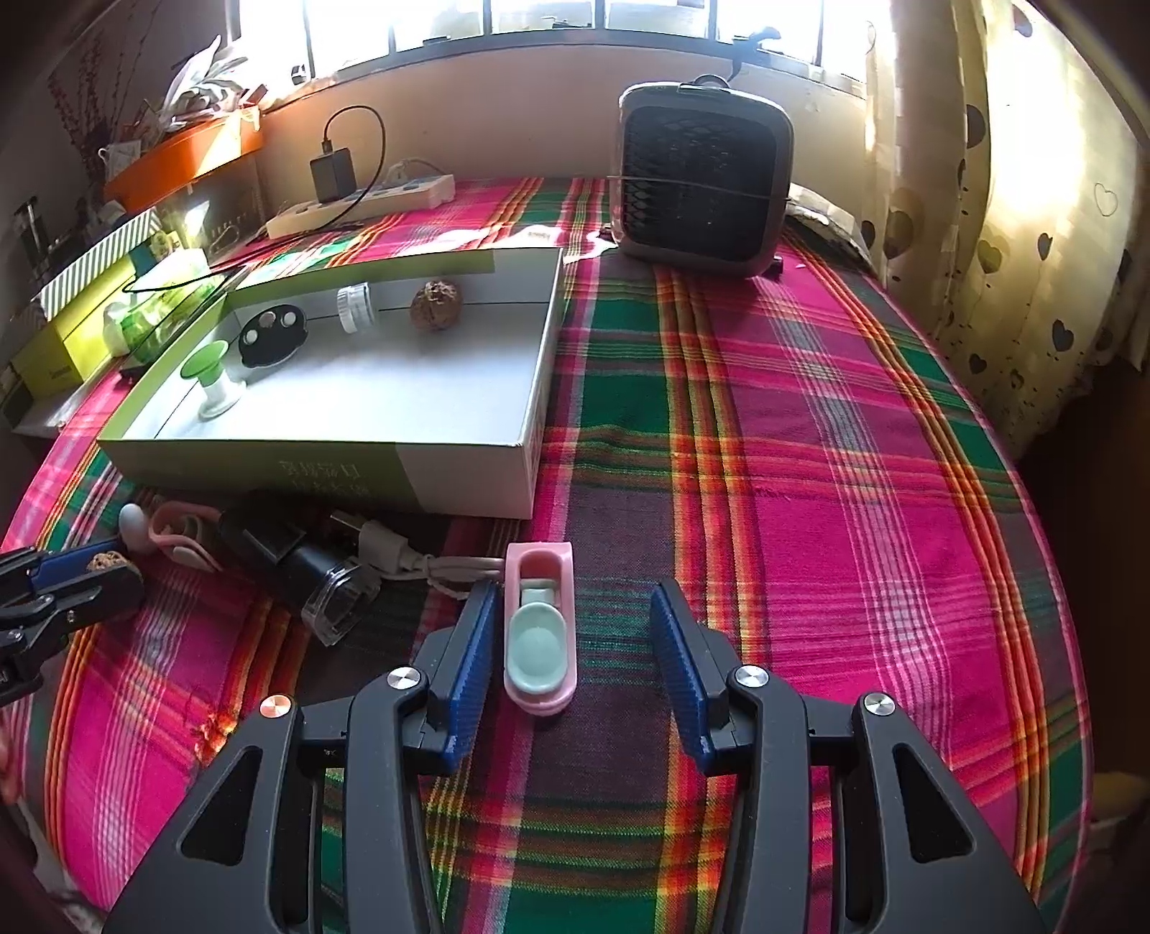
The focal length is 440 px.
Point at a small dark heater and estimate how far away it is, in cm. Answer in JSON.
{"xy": [704, 154], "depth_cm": 20.4}
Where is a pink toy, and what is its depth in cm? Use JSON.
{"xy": [540, 672], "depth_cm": 9.5}
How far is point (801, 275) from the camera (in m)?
0.29
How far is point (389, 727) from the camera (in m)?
0.06
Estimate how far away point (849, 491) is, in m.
0.15
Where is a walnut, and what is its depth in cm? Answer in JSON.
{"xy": [437, 306], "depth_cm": 20.4}
